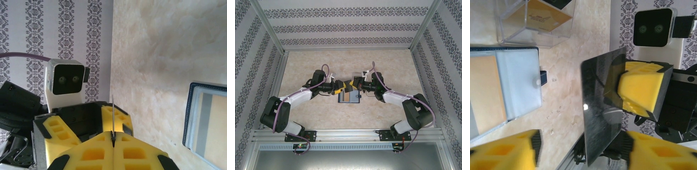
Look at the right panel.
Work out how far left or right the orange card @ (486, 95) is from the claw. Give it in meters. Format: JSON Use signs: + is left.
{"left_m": 0.109}

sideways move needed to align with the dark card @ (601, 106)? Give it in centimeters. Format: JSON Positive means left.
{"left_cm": -1.4}

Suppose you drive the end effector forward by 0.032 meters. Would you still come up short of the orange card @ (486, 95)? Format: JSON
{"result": true}

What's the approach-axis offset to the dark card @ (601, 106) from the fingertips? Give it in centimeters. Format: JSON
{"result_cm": 1.5}

